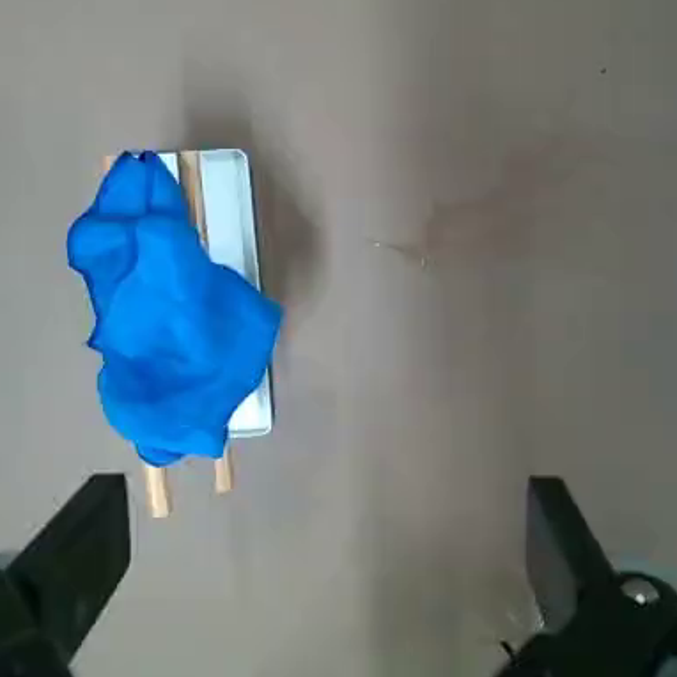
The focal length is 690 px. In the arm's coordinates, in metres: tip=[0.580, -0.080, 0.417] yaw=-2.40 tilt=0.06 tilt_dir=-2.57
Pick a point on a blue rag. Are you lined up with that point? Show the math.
Blue rag: pixel (185, 334)
Going straight down, the gripper lands at: (337, 257)
Offset right in the picture ≈ -0.090 m
Offset up in the picture ≈ -0.026 m
Picture right, in the arm's axes = (cos(yaw), sin(yaw)) = (cos(-2.40), sin(-2.40)) = (-0.737, -0.675)
Picture up, in the arm's axes = (-sin(yaw), cos(yaw)) = (0.675, -0.737)
Move = offset right * picture right + offset up * picture up = -0.090 * (-0.737, -0.675) + (-0.026) * (0.675, -0.737) = (0.049, 0.080) m
Goal = tip + move = (0.580, -0.080) + (0.049, 0.080) = (0.629, 0.000) m
Distance to move = sqrt(0.049^2 + 0.080^2) = 0.094 m
Lined up (within 0.02 m)? 0.094 >= 0.02, so no
